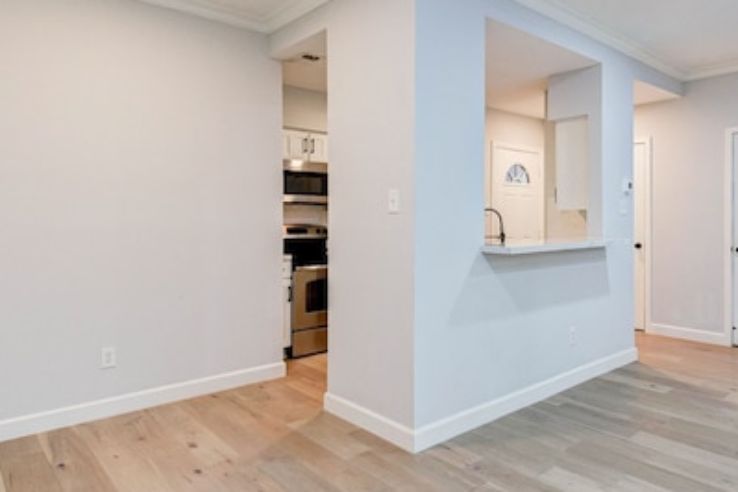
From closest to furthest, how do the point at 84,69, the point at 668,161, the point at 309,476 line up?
the point at 309,476 < the point at 84,69 < the point at 668,161

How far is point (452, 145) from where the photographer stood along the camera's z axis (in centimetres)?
287

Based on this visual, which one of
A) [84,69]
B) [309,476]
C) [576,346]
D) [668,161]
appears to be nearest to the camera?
[309,476]

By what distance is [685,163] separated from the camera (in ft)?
16.5

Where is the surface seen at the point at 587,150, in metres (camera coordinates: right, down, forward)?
(1.70, -0.74, 3.99)

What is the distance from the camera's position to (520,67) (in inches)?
157

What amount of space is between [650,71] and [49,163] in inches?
182

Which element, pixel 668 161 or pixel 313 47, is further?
pixel 668 161

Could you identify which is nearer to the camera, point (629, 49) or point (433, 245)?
point (433, 245)

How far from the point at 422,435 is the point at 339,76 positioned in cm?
208

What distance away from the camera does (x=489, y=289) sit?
310 cm

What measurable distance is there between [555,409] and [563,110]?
7.56 feet

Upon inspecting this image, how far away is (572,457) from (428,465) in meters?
0.73

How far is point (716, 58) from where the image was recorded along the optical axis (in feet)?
14.8

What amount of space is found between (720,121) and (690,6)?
6.00 ft

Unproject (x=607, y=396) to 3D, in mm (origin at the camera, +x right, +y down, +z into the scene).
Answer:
(1607, 1007, 3521)

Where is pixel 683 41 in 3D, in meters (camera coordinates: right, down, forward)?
(2.54, -1.65, 4.09)

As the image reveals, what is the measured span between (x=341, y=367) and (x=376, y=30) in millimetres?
1965

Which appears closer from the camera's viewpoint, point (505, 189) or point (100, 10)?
point (100, 10)

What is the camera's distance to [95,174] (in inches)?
125

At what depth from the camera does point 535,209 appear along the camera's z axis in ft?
20.8

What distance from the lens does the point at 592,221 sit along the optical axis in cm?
399

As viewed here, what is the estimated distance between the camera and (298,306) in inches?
181
